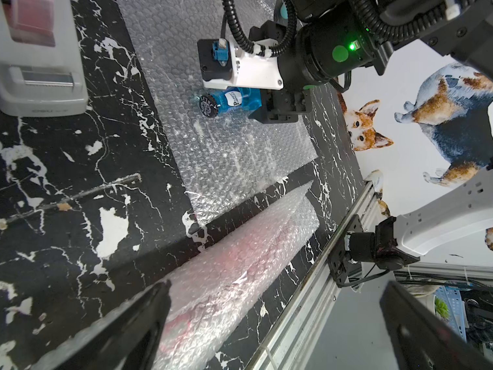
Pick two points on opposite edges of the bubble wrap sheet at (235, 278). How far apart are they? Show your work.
Actual size ≈ 7.5 cm
Endpoints: (203, 252), (258, 297)
Size in the image = √((258 − 203)² + (297 − 252)²) = 71 px
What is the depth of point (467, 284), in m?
0.641
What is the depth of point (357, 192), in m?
0.660
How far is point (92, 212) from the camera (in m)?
0.193
